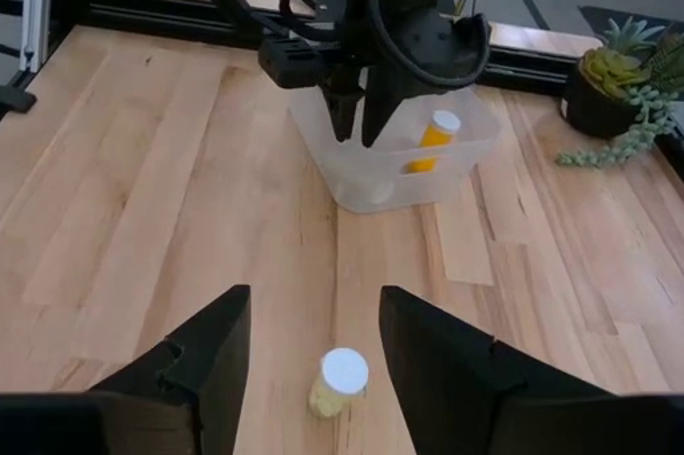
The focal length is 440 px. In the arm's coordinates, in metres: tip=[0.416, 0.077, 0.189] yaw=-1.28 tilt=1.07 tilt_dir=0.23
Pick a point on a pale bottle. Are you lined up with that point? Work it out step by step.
Pale bottle: at (340, 382)
Where the gripper would land if lowered straight down: below the image
Offset right in the image ≈ 0.036 m
Offset up in the image ≈ 0.033 m
Image right, in the arm's axes = (cos(yaw), sin(yaw)) = (cos(-1.28), sin(-1.28)) = (0.287, -0.958)
Image up, in the arm's axes = (-sin(yaw), cos(yaw)) = (0.958, 0.287)
Move = offset right × image right + offset up × image up = 0.036 × (0.287, -0.958) + 0.033 × (0.958, 0.287) = (0.042, -0.025) m
New position = tip + move = (0.416, 0.077) + (0.042, -0.025) = (0.458, 0.052) m
Length of the move = √(0.042² + (-0.025)²) = 0.049 m
Lined up (within 0.02 m)? 0.049 ≥ 0.02, so no
